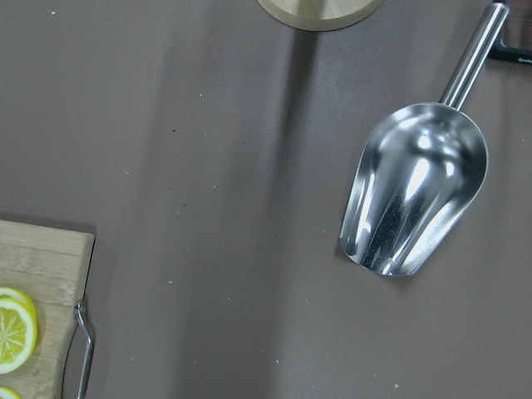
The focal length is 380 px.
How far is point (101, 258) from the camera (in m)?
0.359
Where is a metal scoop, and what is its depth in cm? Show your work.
Location: (414, 189)
Endpoints: (397, 111), (486, 172)
Span in the image = √((486 - 397)² + (172 - 111)²) = 108 px
Actual span ≈ 8.6 cm
Depth = focal length × actual span / span in the image = 380 × 8.6 / 108 = 30.3 cm
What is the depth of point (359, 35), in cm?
37.1
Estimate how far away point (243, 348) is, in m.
0.341
